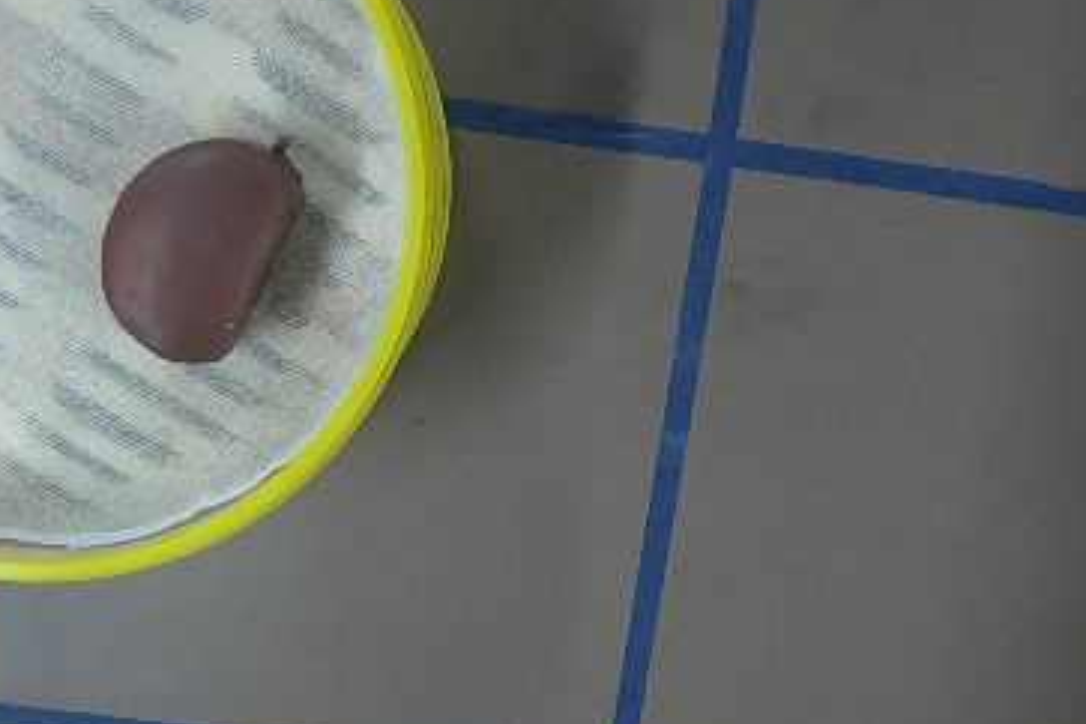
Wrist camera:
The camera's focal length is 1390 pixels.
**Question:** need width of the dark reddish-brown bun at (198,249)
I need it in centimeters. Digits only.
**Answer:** 4.6

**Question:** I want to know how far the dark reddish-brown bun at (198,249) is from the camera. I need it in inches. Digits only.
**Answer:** 14.9

